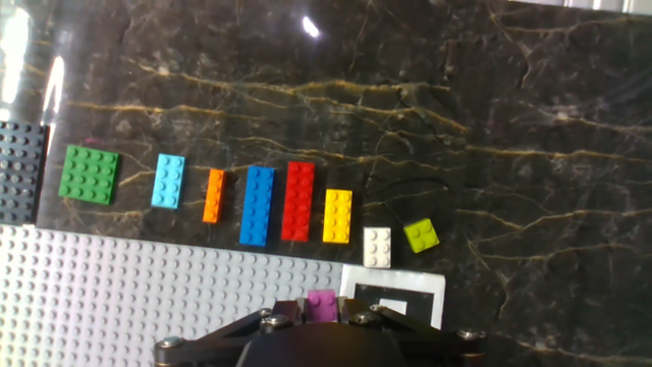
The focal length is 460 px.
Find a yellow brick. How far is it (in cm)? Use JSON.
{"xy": [338, 216], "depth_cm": 28.6}
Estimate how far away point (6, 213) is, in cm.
28.8
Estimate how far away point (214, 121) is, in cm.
29.5
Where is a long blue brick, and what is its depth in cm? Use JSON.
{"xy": [258, 207], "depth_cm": 28.5}
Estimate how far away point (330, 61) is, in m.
0.298
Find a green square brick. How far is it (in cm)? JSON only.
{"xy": [89, 174], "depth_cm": 29.0}
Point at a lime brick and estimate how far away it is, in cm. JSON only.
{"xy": [422, 237], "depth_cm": 28.6}
